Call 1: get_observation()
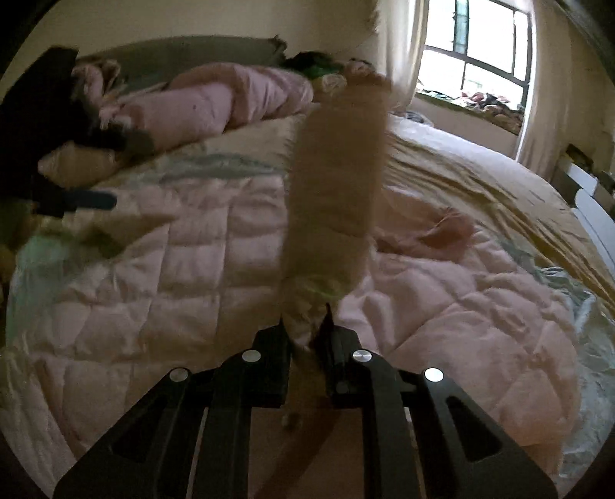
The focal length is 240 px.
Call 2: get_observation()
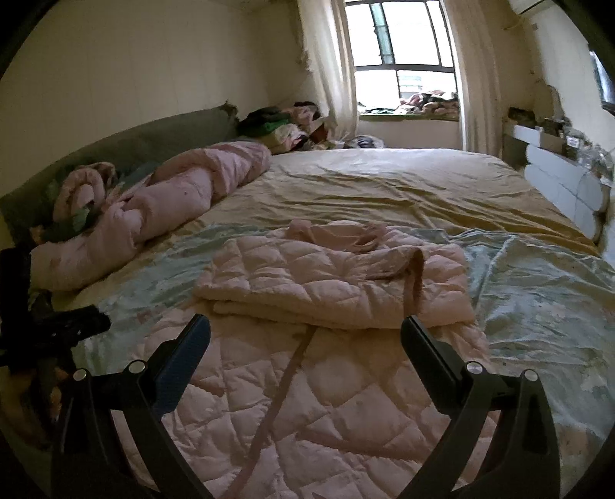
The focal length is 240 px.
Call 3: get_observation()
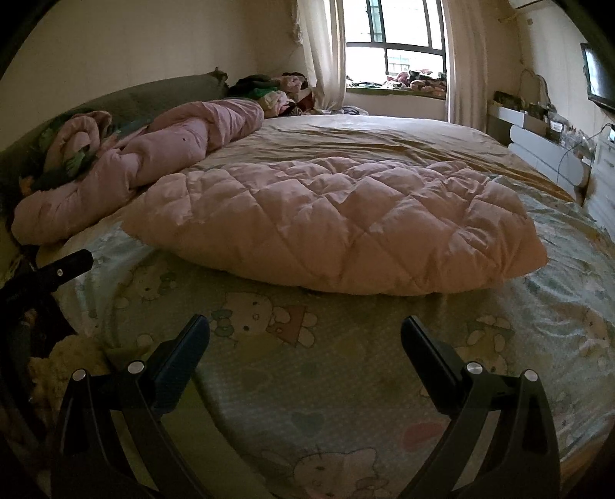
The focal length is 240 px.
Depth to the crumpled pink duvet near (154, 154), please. 70.6 cm.
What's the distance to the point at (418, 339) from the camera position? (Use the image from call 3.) 8.6 cm.
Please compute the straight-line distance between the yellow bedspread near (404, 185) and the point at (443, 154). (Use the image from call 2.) 69.3 cm.
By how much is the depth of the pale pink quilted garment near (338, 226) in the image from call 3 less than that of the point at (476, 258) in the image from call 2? 17.4 cm.
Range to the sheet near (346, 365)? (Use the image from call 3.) 19.5 cm.
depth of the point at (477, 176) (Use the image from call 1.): 52.7 cm.
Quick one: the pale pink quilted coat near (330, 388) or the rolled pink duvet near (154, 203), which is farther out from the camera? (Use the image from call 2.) The rolled pink duvet.
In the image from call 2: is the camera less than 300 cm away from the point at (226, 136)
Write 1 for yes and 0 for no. 1
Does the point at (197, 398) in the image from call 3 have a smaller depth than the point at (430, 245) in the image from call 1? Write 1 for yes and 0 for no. 1
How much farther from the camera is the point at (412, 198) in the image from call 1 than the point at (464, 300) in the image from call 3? 7.9 cm.
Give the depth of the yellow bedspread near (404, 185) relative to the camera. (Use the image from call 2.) 82.5 cm.
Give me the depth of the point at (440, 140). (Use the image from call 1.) 86.6 cm.
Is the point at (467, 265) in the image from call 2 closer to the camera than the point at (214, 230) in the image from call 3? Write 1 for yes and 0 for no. 0
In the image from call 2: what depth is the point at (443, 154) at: 119.3 cm.
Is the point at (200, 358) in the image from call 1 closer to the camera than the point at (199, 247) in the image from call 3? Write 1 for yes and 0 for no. 1
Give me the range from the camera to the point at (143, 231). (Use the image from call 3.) 28.0 cm.
